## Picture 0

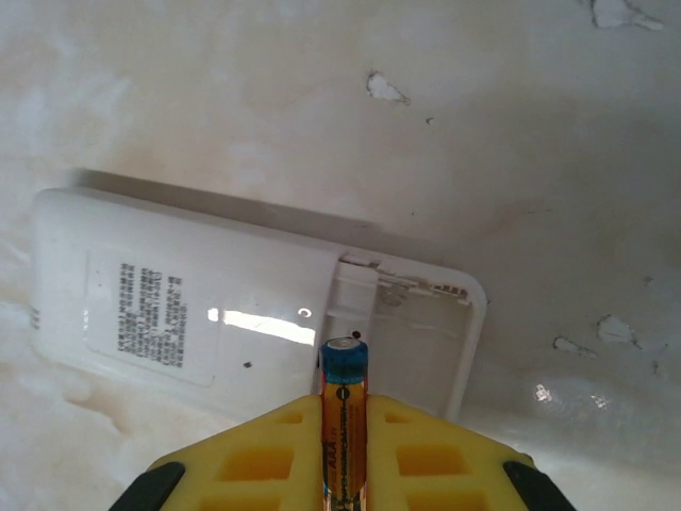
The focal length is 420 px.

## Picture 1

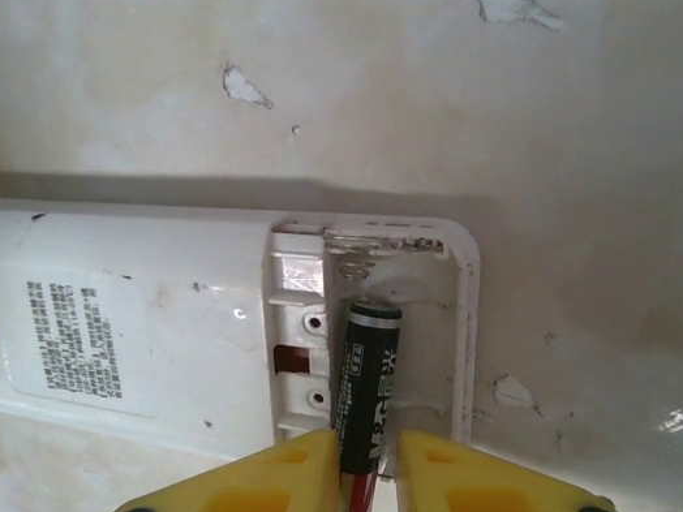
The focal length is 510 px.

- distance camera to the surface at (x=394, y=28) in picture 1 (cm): 9
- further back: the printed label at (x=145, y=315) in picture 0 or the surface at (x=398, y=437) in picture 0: printed label at (x=145, y=315) in picture 0
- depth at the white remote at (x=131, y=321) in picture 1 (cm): 10
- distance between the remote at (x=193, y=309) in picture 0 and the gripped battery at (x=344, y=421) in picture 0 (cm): 5
